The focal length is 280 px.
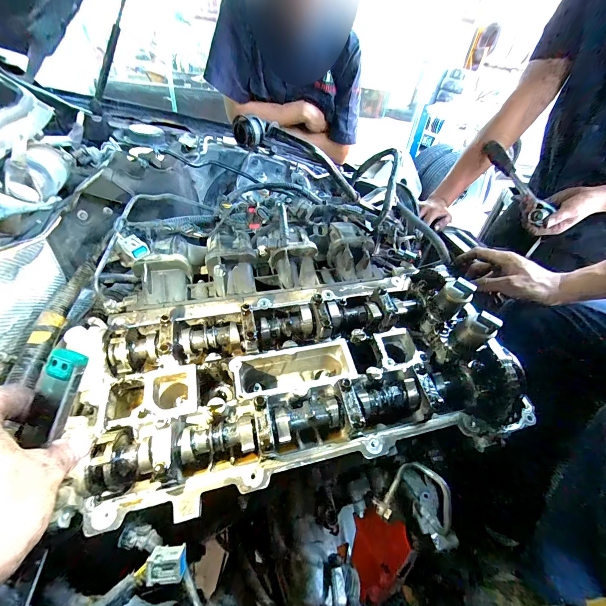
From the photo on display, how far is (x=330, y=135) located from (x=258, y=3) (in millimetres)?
541

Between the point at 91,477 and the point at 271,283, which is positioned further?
the point at 271,283

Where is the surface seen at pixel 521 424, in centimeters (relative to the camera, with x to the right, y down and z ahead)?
(25.9, 14.4, 33.5)

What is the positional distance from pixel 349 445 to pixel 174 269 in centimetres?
31.6

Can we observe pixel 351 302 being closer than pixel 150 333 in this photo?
No

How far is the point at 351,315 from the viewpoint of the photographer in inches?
15.40

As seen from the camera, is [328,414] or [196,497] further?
[328,414]

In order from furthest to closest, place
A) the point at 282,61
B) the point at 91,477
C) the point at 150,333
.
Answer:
the point at 282,61
the point at 150,333
the point at 91,477

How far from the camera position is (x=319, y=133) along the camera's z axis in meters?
0.954

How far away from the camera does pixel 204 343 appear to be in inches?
13.66

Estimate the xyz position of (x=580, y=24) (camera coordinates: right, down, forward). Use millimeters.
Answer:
(460, -462, 469)

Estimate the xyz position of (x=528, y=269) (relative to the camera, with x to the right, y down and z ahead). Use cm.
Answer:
(33.7, -5.0, 42.3)

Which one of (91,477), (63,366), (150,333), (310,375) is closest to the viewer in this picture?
(63,366)

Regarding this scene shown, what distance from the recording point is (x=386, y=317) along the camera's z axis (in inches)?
15.41

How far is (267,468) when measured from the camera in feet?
0.929

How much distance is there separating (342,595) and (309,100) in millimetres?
1171

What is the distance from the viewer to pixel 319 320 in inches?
14.51

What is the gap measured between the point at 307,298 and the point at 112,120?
31.01 inches

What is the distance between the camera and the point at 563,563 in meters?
0.361

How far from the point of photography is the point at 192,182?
2.345 ft

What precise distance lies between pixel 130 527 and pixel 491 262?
1.897 ft

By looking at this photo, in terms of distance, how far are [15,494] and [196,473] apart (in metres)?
0.196

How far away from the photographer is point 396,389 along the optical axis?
33.2cm
